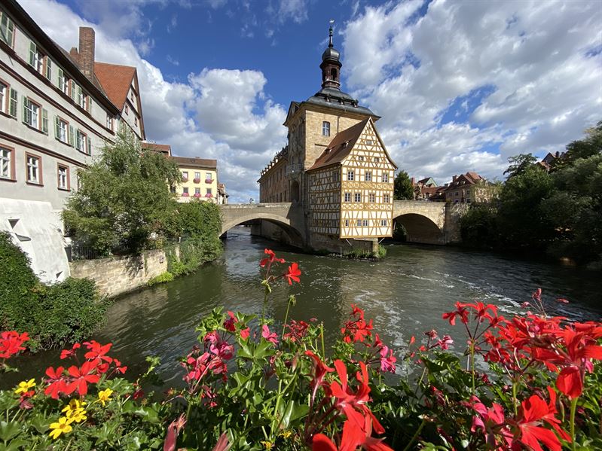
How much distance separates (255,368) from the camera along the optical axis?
147 centimetres

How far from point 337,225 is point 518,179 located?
1895 cm

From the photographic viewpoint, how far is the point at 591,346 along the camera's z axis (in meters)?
0.94

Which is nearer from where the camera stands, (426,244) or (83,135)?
(83,135)

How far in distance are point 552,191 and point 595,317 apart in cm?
1663

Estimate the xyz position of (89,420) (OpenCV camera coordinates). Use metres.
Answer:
(-1.38, 1.28, 1.74)

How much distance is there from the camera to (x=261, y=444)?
1197 mm

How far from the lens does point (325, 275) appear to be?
1510cm

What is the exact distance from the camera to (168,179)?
1559 cm

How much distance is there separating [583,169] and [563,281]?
319 inches

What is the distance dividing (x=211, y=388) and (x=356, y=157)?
65.5ft

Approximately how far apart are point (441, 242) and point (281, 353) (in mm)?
32756

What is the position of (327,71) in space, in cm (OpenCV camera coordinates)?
(288, -1691, 2910)

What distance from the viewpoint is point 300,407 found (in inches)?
46.2

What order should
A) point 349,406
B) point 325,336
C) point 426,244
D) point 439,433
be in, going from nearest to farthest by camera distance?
point 349,406 → point 439,433 → point 325,336 → point 426,244

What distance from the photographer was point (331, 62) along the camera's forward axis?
28.9 m

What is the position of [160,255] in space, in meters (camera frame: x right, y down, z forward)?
(-6.66, 1.42, 12.63)

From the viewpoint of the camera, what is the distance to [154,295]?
10524 millimetres

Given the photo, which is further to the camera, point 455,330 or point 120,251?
point 120,251

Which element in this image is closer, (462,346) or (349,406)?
(349,406)

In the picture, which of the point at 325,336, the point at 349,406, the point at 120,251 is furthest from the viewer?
the point at 120,251

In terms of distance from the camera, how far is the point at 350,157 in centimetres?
1994

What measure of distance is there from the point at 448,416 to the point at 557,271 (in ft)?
69.6
